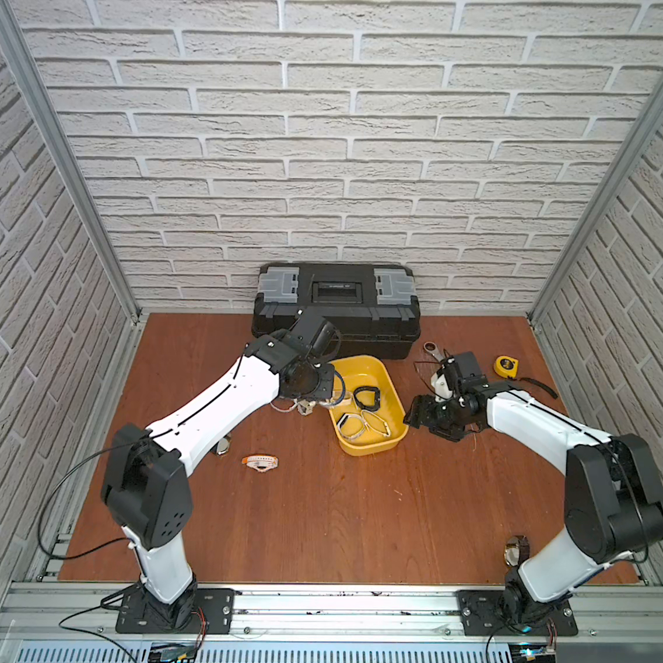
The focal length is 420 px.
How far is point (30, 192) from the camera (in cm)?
81.2
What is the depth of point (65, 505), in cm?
92.8
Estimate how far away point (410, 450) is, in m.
0.962
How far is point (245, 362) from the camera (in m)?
0.581
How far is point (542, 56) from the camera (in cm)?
77.4
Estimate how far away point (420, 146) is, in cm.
90.2
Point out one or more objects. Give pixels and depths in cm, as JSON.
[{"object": "yellow tape measure", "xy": [508, 367], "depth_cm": 108.5}]
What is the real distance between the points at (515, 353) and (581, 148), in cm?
50.4
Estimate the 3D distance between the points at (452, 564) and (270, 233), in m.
0.848
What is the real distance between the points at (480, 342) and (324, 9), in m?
0.848
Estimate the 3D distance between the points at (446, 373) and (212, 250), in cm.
68.3
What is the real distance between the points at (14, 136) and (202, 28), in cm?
39.4
